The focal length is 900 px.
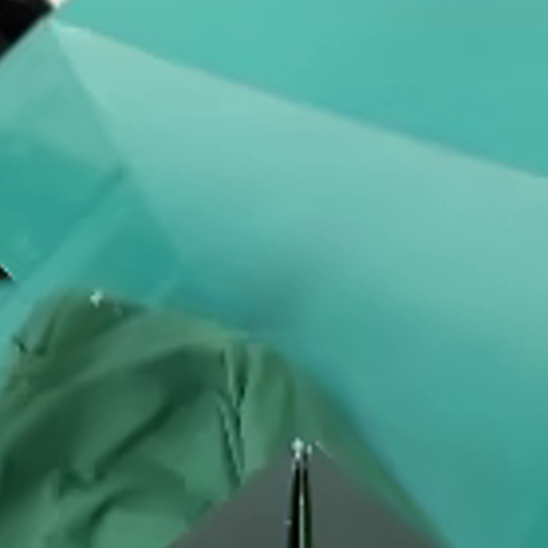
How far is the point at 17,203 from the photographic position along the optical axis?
810 millimetres

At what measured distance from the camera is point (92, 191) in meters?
0.792

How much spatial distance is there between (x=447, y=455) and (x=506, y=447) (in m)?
0.037

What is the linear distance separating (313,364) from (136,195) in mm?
239

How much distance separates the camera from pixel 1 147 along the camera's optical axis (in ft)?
2.805

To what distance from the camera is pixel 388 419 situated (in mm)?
600

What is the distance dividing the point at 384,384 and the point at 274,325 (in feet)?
0.322

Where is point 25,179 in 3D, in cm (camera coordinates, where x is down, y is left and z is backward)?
(-8.6, 22.6, -82.3)

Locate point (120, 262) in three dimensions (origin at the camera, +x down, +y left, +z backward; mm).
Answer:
(-10, 126, -739)

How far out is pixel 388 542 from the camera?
120 millimetres

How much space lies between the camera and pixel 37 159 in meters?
0.833

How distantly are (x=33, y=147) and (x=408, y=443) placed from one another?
464 millimetres

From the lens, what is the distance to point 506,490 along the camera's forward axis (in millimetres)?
553

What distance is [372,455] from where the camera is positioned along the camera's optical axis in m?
0.588

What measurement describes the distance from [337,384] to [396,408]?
4.6 centimetres

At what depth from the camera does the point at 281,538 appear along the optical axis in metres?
0.132

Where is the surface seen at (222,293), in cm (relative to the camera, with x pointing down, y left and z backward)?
(1.5, 3.9, -69.2)

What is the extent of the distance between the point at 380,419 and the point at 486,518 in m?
0.096
